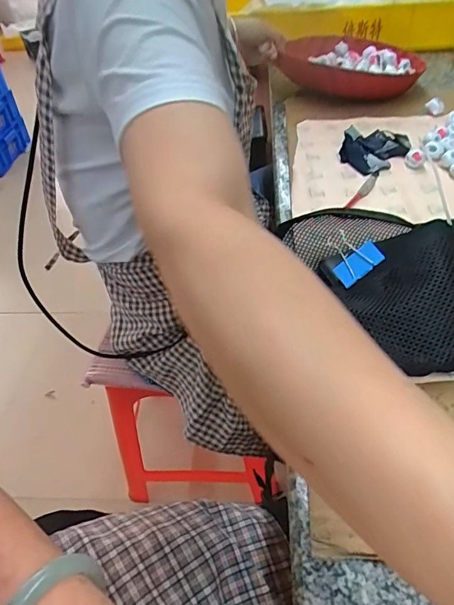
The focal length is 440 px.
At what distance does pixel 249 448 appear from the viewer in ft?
2.022

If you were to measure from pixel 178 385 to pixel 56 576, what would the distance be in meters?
0.403

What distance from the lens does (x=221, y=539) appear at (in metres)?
0.410

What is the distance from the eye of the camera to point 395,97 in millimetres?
732

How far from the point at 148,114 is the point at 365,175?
38.3cm

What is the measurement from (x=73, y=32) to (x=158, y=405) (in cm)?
127.3

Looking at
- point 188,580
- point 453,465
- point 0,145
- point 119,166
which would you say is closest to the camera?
point 453,465

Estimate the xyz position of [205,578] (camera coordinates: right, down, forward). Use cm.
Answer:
(-1.9, 24.5, 38.7)

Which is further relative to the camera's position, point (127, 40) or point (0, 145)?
point (0, 145)

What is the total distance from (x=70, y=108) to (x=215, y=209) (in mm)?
279

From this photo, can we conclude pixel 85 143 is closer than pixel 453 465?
No

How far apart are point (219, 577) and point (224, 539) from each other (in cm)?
3.0

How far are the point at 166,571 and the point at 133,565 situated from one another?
0.030 metres

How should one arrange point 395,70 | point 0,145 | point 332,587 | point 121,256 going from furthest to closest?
point 0,145
point 395,70
point 121,256
point 332,587

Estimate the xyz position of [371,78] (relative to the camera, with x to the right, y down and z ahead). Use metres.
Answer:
(0.239, -0.368, 0.720)

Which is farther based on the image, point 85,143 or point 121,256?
point 121,256

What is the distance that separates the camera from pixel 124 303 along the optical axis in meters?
0.607

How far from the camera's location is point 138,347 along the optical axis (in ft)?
1.973

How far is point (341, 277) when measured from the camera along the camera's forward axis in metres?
0.379

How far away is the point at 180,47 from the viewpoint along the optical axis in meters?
0.265

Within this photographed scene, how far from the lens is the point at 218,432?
1.926 feet

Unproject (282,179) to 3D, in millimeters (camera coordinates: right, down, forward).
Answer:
(72, -161, 571)

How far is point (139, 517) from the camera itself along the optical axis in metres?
0.420
